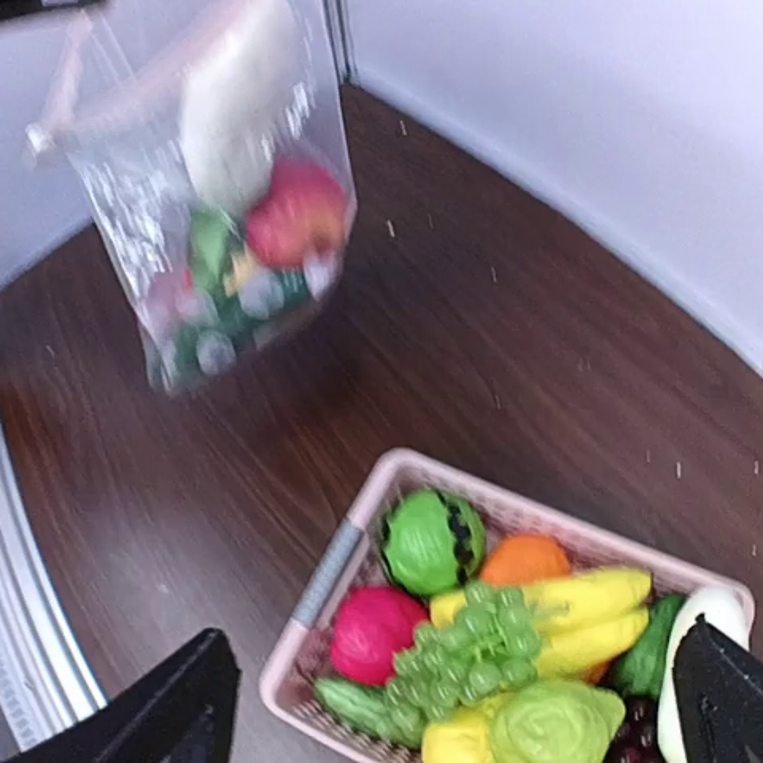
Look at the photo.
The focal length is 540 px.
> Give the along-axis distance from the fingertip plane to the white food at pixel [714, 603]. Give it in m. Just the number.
0.156
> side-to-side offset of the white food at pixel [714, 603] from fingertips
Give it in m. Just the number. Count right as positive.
0.172
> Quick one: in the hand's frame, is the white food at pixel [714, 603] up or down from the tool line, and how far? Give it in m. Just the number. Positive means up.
-0.169
